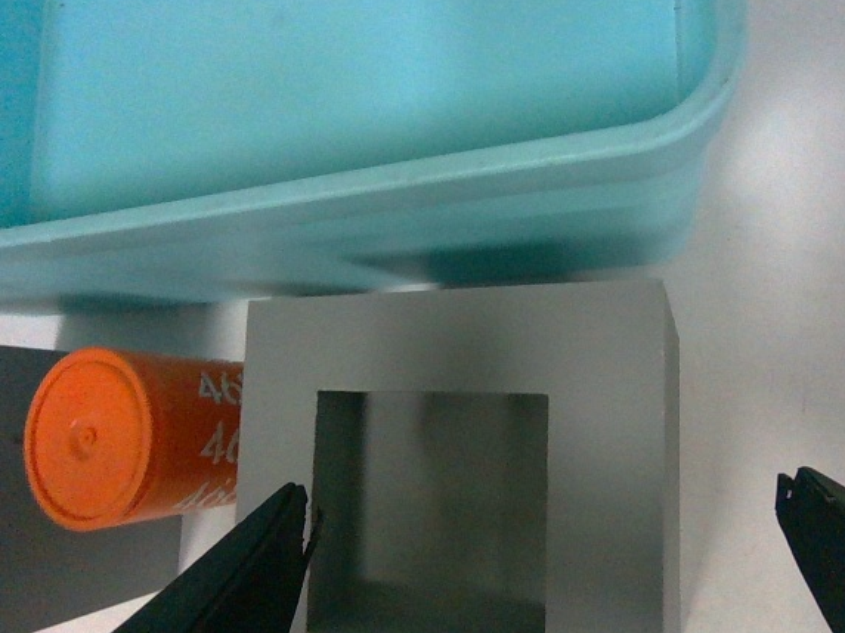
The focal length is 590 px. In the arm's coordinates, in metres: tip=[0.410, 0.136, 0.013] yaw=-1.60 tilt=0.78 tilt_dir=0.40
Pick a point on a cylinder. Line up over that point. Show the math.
Cylinder: at (133, 431)
Spot straight below the gripper: (529, 487)
Error right in the image ≈ -0.101 m
Error up in the image ≈ 0.009 m
Image right, in the arm's axes = (cos(yaw), sin(yaw)) = (cos(-1.60), sin(-1.60)) = (-0.029, -1.000)
Image up, in the arm's axes = (-sin(yaw), cos(yaw)) = (1.000, -0.029)
Move = error right × image right + error up × image up = -0.101 × (-0.029, -1.000) + 0.009 × (1.000, -0.029) = (0.012, 0.101) m
Goal = tip + move = (0.410, 0.136) + (0.012, 0.101) = (0.422, 0.237) m
Length of the move = √(0.012² + 0.101²) = 0.102 m
Already lined up (within 0.02 m)? 0.102 ≥ 0.02, so no
